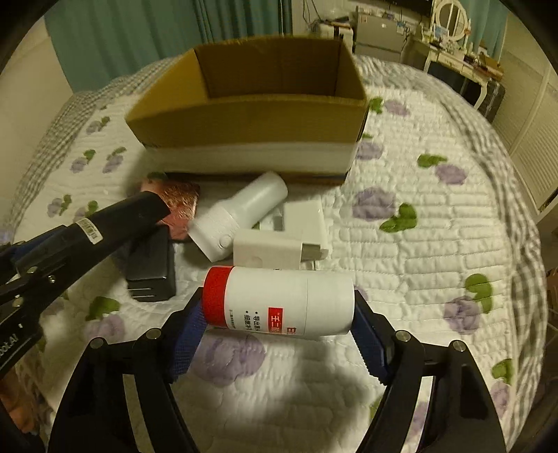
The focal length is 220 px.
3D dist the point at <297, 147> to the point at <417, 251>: 15.0 centimetres
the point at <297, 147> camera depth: 17.9 centimetres
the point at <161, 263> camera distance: 16.8 centimetres
